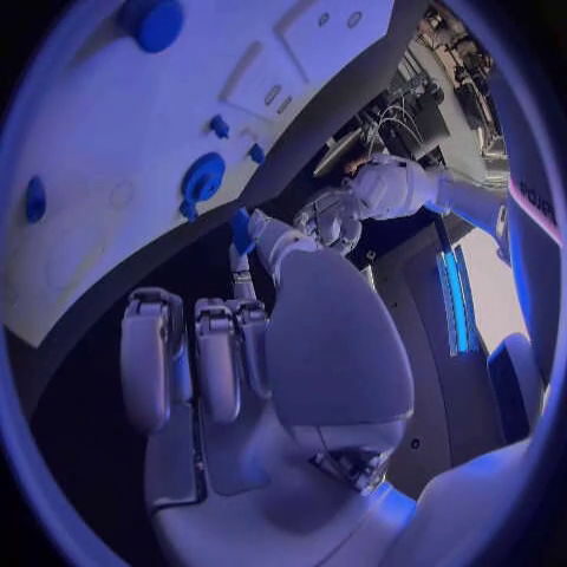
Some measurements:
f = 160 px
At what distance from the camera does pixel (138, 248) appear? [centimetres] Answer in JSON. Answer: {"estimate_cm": 15.7}
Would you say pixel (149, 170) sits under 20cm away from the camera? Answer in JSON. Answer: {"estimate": true}
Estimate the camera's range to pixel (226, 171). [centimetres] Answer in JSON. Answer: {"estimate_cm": 21.0}
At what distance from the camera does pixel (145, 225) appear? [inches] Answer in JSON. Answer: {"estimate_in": 5.6}
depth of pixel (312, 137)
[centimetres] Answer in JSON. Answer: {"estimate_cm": 36.6}
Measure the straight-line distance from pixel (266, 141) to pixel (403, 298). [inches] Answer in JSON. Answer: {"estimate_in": 97.8}
